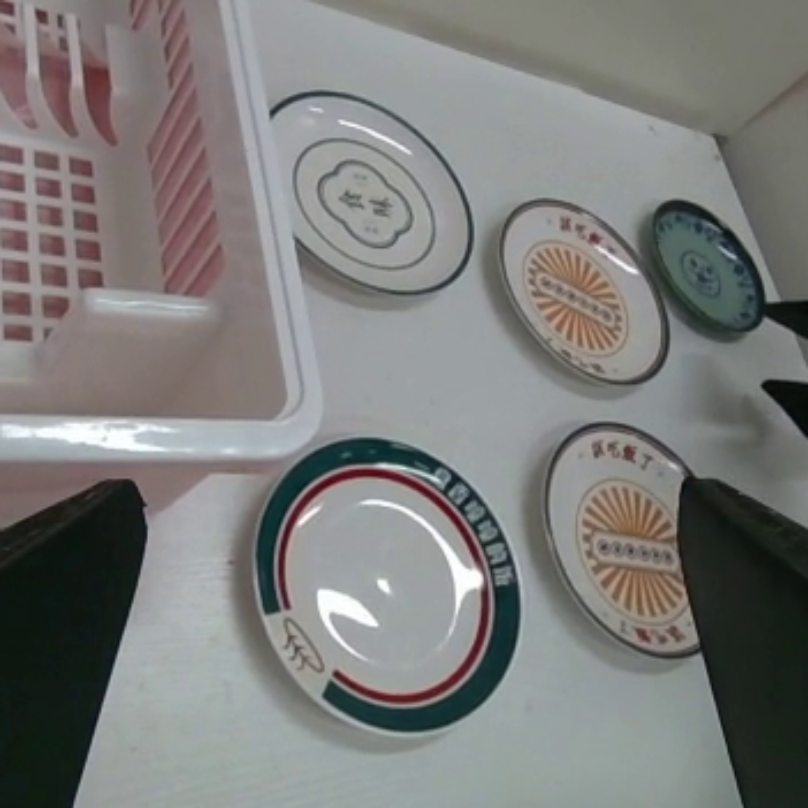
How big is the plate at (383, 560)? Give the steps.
True size ~ 17.4 cm
Opposite edges: (387, 440), (387, 730)
Size in the image = 730 - 440 = 290 px
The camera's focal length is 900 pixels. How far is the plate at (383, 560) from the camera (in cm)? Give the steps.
Depth = focal length * true size / size in the image = 900 * 17.4 / 290 = 54.0 cm
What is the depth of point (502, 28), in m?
0.838
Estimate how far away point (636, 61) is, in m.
0.914
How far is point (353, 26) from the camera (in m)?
0.765
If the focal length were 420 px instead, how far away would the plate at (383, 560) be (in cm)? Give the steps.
Depth = focal length * true size / size in the image = 420 * 17.4 / 290 = 25.2 cm
